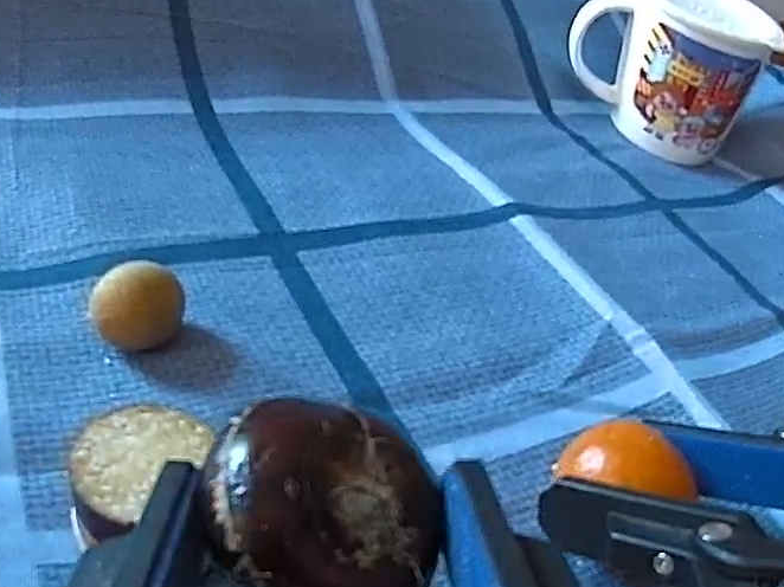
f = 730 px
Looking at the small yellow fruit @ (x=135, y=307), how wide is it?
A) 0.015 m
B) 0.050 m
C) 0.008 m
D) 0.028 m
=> D)
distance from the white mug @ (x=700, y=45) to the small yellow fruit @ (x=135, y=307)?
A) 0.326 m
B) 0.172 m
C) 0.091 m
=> A)
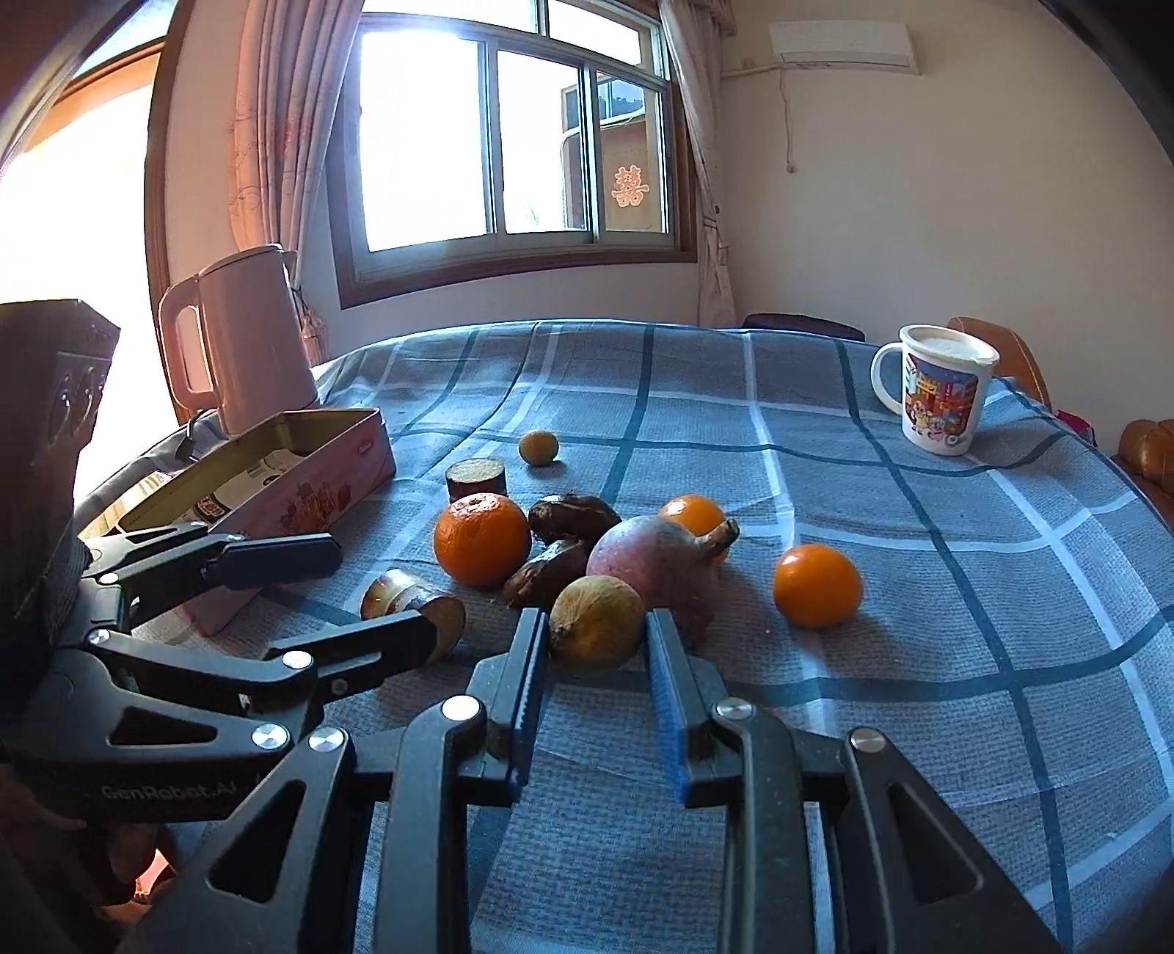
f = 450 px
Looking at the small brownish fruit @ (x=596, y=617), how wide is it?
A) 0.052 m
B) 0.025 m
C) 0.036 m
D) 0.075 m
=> B)
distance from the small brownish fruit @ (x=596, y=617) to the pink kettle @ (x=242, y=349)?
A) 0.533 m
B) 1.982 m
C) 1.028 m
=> A)
